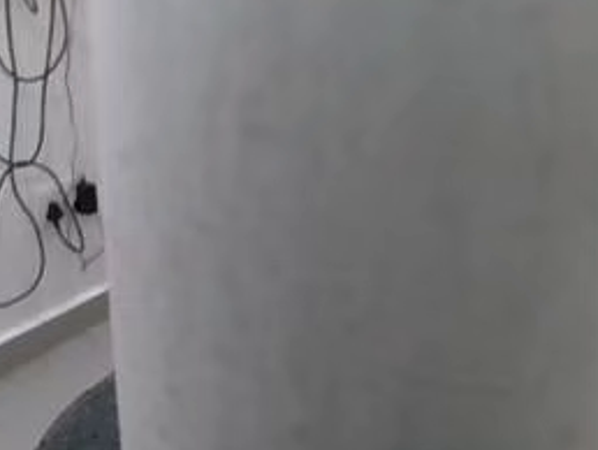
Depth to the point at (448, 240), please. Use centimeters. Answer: Depth: 5.0 cm.
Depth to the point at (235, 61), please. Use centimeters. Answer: Depth: 5.0 cm.
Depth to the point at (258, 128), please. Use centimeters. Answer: Depth: 5.1 cm.
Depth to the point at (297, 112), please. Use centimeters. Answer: Depth: 5.0 cm.
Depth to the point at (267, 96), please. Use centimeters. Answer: Depth: 5.0 cm.
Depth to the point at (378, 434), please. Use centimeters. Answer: Depth: 5.4 cm.
